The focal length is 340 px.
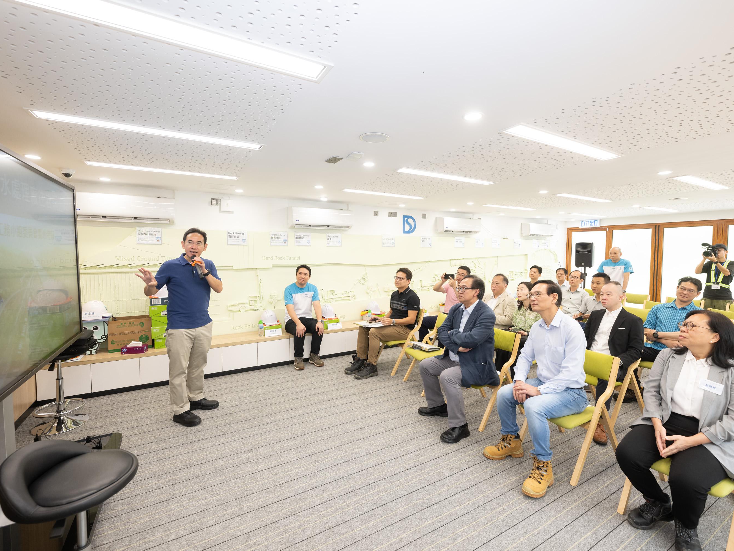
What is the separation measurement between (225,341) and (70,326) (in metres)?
2.46

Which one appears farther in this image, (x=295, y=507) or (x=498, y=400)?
(x=498, y=400)

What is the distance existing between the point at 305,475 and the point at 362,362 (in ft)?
8.01

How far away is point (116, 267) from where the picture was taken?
4.54m

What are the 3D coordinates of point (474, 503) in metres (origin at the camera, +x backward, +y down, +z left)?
(-2.27, 1.52, -0.71)

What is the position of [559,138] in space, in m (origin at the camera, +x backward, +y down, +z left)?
(-2.87, -1.16, -1.62)

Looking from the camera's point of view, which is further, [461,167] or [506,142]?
[461,167]

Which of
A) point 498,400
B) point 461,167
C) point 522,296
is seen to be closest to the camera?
point 498,400

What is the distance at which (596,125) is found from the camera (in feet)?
8.39

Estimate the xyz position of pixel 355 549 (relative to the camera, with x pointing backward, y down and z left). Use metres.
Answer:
(-1.90, 1.53, 0.06)

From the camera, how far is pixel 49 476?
140 cm

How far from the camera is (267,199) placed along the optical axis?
562cm

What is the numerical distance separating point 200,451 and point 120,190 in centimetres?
367

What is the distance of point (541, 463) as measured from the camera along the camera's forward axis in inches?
94.7

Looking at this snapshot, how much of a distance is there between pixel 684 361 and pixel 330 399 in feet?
10.3

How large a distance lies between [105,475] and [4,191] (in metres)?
1.31

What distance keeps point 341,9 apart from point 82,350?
10.9 ft

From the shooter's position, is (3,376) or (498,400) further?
(498,400)

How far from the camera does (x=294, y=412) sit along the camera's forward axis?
142 inches

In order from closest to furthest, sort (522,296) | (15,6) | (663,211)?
(15,6), (522,296), (663,211)

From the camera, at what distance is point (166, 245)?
4876mm

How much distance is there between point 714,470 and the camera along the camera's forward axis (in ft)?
5.86

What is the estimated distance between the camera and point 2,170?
1494 mm
